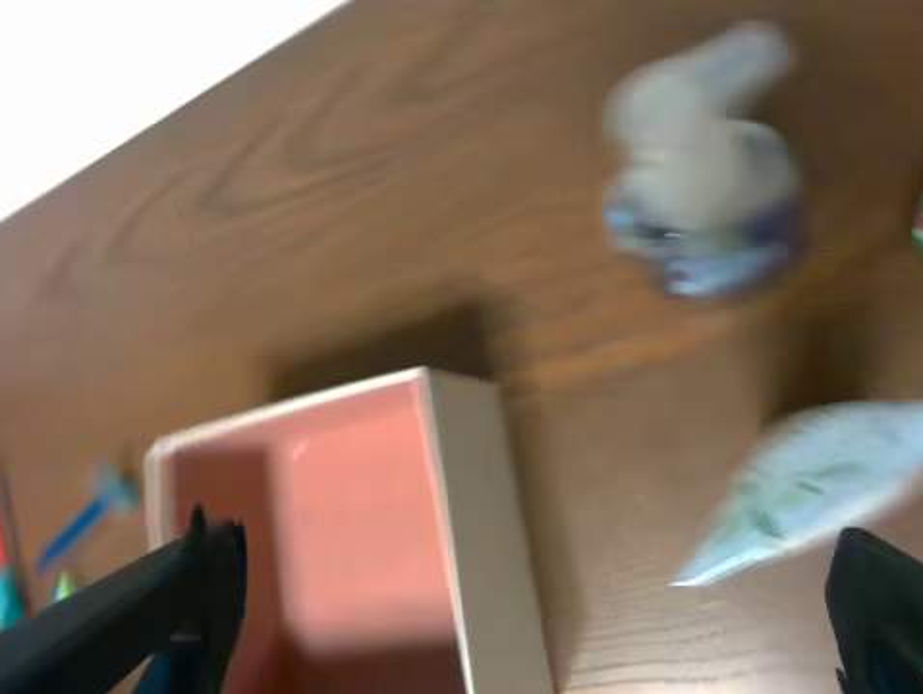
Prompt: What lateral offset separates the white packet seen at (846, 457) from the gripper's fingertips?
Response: right: 73 mm

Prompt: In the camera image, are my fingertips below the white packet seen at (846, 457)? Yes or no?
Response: yes

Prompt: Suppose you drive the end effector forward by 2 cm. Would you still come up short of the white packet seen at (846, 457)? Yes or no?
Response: yes

